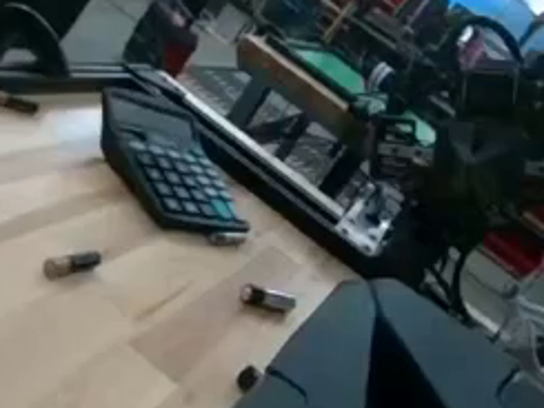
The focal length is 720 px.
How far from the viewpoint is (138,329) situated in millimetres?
446

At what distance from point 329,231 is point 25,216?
0.384 meters

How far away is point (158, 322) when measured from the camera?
46.4 cm

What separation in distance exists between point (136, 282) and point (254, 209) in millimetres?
280

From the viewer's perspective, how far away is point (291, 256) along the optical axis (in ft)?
2.304

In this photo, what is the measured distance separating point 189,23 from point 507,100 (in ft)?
13.082

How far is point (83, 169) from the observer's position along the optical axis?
58.9 cm

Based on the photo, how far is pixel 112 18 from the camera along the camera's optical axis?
4588 mm

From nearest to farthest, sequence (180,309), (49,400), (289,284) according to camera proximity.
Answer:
(49,400) → (180,309) → (289,284)

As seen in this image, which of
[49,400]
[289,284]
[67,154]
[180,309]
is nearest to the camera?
[49,400]

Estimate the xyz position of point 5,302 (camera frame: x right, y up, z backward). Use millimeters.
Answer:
(-143, -53, -395)

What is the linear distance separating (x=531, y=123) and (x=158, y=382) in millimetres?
395

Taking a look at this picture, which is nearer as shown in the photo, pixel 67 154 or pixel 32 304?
pixel 32 304

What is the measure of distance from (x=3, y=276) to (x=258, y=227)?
1.089 feet

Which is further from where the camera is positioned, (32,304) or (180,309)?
(180,309)

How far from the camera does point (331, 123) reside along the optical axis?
73.49 inches

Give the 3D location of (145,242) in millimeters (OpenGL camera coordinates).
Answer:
(-94, -29, -544)

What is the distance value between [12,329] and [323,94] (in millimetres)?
1548

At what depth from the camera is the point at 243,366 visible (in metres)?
0.476

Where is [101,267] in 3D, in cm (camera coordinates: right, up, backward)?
(-11.2, -4.1, -48.1)

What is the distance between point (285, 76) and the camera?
1.889 meters

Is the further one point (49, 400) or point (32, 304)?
point (32, 304)

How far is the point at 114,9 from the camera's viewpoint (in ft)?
15.652
